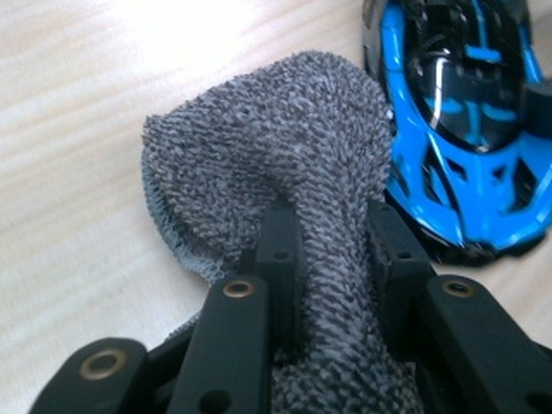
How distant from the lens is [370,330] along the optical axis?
7.3cm

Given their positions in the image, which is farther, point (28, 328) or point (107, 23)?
point (107, 23)

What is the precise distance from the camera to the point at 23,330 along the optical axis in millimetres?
112

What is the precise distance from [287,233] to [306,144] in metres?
0.022

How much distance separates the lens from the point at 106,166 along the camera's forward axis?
137 millimetres

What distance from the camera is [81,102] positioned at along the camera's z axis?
148 millimetres

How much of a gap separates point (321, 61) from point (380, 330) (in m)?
0.067

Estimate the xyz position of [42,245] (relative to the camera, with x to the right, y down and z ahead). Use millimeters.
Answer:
(-75, 12, 123)

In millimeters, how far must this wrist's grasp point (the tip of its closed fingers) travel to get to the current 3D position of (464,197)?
46

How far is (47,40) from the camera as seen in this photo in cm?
16.2

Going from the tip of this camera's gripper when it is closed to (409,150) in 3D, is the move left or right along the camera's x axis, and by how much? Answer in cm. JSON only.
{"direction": "right", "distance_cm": 2.8}

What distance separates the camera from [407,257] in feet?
0.236

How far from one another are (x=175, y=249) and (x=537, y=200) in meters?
0.114

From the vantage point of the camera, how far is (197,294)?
117 mm

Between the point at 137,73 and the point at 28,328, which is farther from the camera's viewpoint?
the point at 137,73

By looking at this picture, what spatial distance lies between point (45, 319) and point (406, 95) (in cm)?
13.4

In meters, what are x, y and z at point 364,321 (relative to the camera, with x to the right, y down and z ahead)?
(0.018, 0.023, 0.073)

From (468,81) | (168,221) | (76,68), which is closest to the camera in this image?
(168,221)

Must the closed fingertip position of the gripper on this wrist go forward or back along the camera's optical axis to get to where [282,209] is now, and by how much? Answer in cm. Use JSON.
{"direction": "back", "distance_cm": 2.9}

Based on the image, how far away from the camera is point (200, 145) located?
92 millimetres

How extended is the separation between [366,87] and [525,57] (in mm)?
81

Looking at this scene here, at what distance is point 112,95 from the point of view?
0.150 meters

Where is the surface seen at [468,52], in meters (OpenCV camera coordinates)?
(0.065, -0.052, 0.123)

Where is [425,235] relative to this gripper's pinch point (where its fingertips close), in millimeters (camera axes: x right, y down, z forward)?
(33, 1, 3)

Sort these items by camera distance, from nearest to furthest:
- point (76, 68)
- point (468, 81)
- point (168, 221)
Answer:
point (168, 221) < point (468, 81) < point (76, 68)

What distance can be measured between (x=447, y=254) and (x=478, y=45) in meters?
0.072

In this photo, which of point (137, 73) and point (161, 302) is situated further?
point (137, 73)
